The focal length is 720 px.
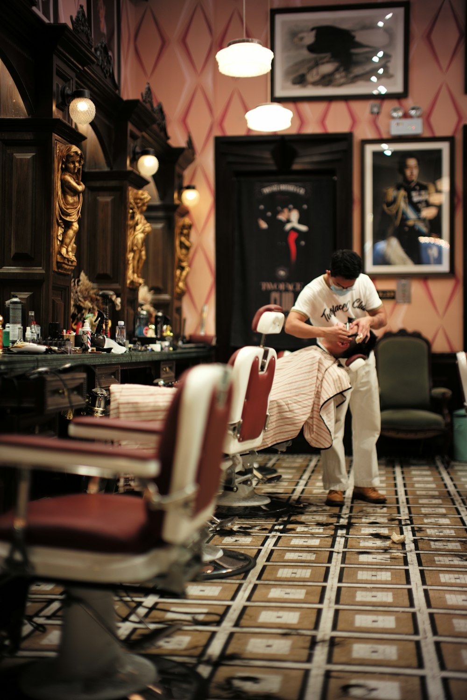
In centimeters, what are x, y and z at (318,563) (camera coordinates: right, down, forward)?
(36, 92, 307)

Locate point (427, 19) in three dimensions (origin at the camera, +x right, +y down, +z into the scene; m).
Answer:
(1.77, -3.02, 6.54)

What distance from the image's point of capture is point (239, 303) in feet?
22.5

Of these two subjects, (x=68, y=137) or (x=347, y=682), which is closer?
(x=347, y=682)

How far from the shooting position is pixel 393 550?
3.29 meters

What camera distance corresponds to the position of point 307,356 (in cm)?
410

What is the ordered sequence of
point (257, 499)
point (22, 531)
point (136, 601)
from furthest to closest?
1. point (257, 499)
2. point (136, 601)
3. point (22, 531)

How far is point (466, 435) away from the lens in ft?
19.9

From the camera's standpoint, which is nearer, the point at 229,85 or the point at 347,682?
the point at 347,682

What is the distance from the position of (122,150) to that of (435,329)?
3.23 meters

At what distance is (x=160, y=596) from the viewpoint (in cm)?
267

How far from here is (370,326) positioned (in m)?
4.19

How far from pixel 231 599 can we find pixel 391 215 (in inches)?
186

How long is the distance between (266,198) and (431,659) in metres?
5.26

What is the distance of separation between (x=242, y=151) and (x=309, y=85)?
87cm

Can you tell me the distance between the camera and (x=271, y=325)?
3.55m

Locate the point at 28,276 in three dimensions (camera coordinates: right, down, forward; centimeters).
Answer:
(-116, -42, 405)

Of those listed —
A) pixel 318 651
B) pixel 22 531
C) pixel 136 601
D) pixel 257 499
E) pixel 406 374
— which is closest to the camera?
pixel 22 531

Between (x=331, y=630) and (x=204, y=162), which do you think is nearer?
(x=331, y=630)

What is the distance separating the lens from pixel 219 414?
1.77 meters

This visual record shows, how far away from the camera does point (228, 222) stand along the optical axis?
269 inches

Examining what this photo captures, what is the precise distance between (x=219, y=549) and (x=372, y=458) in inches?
60.6

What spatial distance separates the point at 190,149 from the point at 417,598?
492 centimetres
